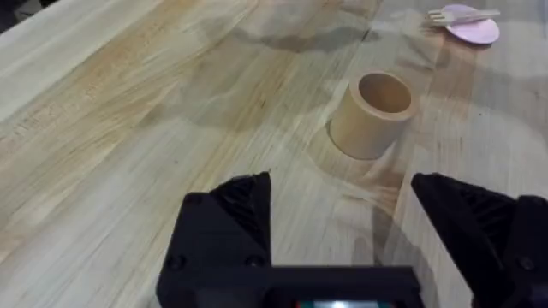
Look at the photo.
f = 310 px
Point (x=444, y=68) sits 37.1 cm from the camera.
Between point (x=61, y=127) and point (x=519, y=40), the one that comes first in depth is point (x=61, y=127).
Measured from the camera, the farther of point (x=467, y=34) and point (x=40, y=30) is point (x=467, y=34).
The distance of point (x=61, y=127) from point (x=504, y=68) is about 49.1 cm.
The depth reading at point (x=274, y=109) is 30.2 cm.
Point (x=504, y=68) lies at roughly 38.7 cm from the camera.
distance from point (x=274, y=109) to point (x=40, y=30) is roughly 25.4 cm
